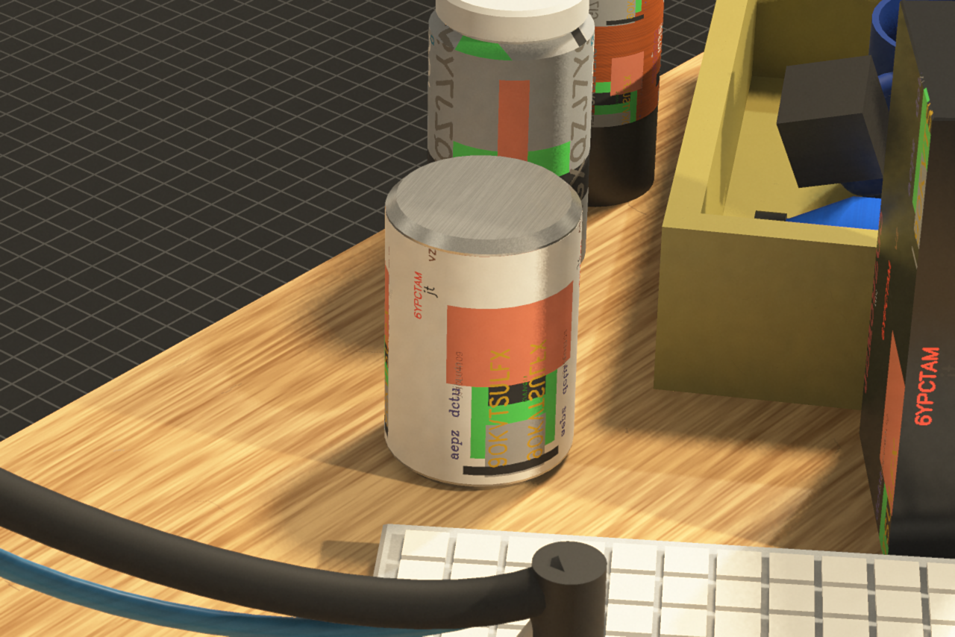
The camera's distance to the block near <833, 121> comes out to 1.31 m.
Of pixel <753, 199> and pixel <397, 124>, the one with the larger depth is pixel <397, 124>.
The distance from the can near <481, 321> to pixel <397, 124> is 1.63 m.
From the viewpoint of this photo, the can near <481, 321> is 1.18 m away.
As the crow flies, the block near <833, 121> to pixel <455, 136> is 0.16 m.
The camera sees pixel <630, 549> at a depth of 1.16 m.
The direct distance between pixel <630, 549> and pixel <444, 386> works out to 0.10 m.
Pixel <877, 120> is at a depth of 1.33 m.
